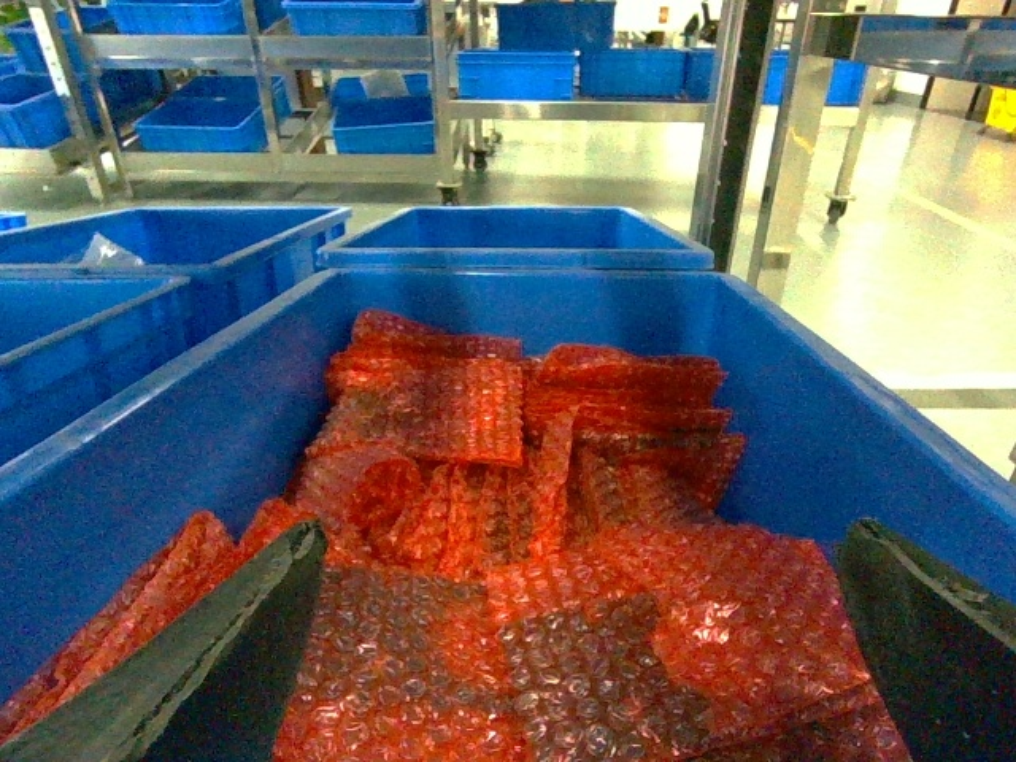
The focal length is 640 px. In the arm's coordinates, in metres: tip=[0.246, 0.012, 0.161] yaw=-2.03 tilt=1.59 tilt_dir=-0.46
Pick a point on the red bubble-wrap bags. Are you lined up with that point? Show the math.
Red bubble-wrap bags: at (540, 604)
Spot straight below the gripper: below the picture
Offset right in the picture: about -0.001 m
Offset up in the picture: about 0.117 m
Picture right, in the arm's axes = (cos(yaw), sin(yaw)) = (cos(-2.03), sin(-2.03)) = (-0.443, -0.896)
Picture up, in the arm's axes = (-sin(yaw), cos(yaw)) = (0.896, -0.443)
Move = offset right * picture right + offset up * picture up = -0.001 * (-0.443, -0.896) + 0.117 * (0.896, -0.443) = (0.105, -0.051) m
New position = tip + move = (0.246, 0.012) + (0.105, -0.051) = (0.351, -0.039) m
Distance to move = sqrt(0.105^2 + (-0.051)^2) = 0.117 m
Lined up (within 0.02 m)? 0.117 >= 0.02, so no
